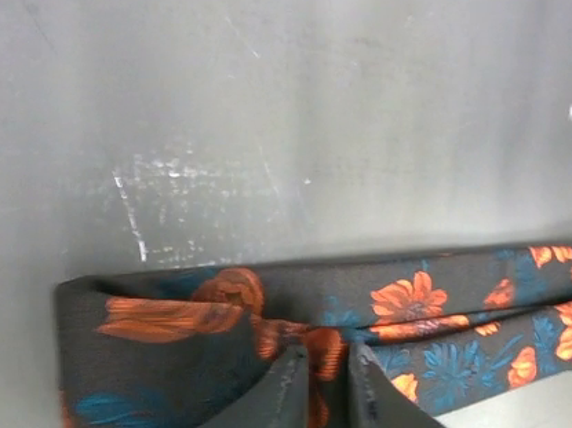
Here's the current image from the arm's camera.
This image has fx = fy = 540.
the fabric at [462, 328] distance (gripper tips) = 3.3 in
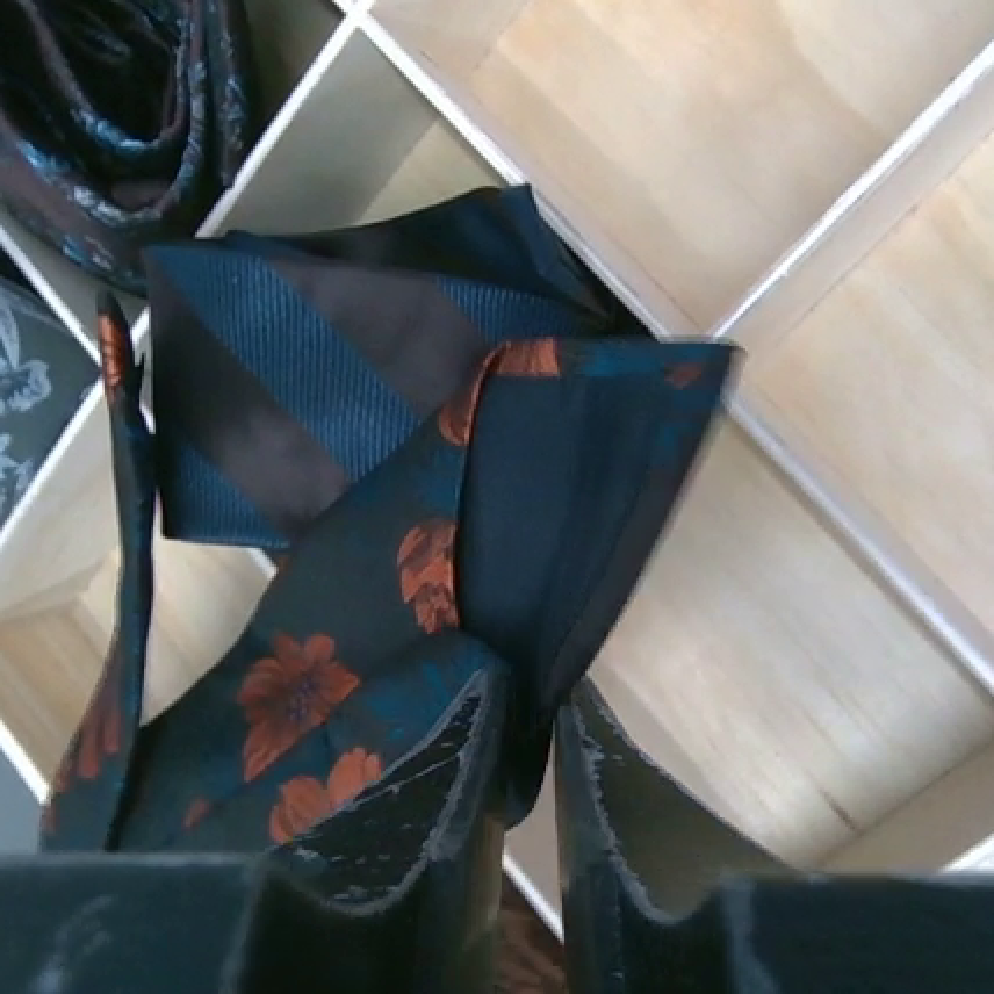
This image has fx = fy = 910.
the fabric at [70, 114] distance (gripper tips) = 6.9 in
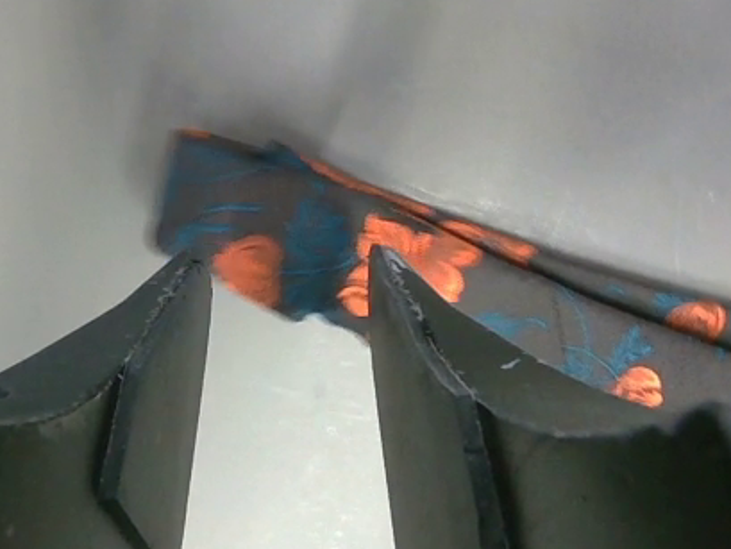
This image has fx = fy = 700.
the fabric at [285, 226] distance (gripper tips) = 2.6 in
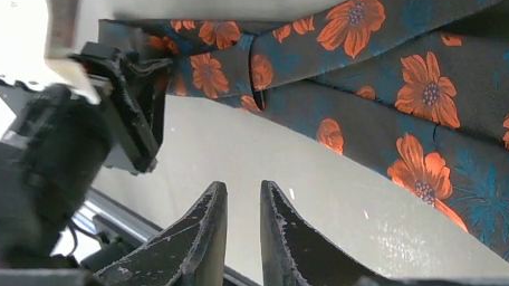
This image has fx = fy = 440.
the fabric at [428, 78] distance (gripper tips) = 3.6 in
